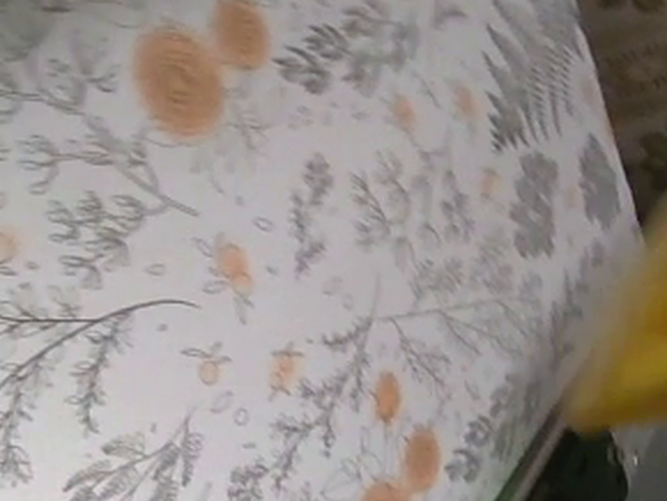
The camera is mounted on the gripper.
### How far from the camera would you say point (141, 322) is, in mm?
Roughly 295 mm.

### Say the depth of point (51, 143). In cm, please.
Estimated at 27.8 cm.

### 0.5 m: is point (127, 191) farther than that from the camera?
No.

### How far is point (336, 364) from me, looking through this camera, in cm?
Close to 37.1 cm.

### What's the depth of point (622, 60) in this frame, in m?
0.655 m from the camera.

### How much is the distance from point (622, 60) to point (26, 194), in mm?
I'd say 498 mm.

